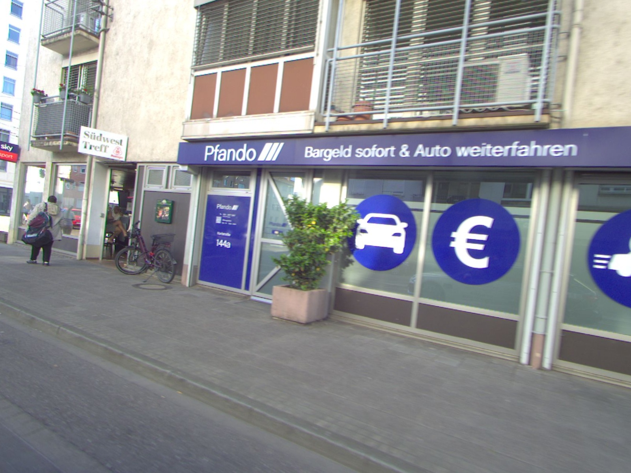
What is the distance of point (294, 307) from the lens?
5.95 meters

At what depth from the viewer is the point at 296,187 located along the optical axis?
7.16m

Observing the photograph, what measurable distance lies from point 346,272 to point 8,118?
2110 inches

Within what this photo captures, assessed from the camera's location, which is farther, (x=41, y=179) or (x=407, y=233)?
(x=41, y=179)

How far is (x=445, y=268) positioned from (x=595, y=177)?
2.13m

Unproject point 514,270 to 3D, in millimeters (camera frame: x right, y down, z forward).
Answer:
(2727, 455, 5376)

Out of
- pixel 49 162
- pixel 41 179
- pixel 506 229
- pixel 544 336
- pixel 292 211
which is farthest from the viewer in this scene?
pixel 41 179

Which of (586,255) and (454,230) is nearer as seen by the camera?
(586,255)

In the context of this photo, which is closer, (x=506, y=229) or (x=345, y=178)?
(x=506, y=229)

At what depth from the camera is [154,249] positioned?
8438 millimetres

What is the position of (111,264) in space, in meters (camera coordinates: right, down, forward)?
(-5.43, 0.71, 10.24)

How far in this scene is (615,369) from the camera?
4.68 meters

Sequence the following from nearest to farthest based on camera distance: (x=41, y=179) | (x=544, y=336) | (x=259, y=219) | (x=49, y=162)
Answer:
(x=544, y=336) < (x=259, y=219) < (x=49, y=162) < (x=41, y=179)

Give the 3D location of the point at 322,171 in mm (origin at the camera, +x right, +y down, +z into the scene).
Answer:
(128, -1133, 7132)

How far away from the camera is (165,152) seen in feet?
29.4

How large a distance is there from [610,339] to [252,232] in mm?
5752

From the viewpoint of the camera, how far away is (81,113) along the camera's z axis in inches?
406

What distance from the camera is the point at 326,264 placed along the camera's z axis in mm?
6078

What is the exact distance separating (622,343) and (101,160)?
11541 mm

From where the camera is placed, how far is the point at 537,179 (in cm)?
524

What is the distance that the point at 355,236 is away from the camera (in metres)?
6.52

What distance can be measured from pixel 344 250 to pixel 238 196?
2479 millimetres

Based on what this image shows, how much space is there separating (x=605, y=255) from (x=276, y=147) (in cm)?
499
